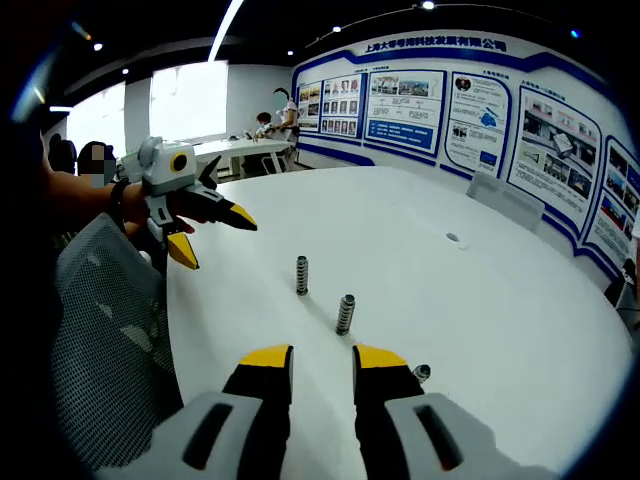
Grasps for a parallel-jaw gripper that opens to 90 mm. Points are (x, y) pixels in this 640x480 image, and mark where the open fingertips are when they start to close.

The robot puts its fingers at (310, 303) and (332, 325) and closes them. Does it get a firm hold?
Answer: No

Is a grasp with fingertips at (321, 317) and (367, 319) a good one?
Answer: Yes

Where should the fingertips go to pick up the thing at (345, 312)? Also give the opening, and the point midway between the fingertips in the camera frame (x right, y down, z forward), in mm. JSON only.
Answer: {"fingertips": [[333, 307], [357, 329]], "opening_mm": 40, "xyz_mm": [23, 79, 222]}

